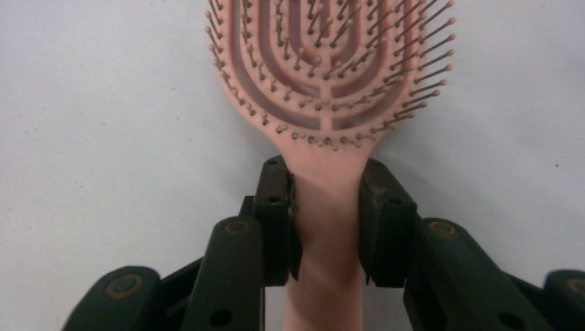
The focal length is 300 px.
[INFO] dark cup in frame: No
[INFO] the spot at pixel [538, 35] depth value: 10.6 cm
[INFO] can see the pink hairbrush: Yes
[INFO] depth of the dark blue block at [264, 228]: Not in frame
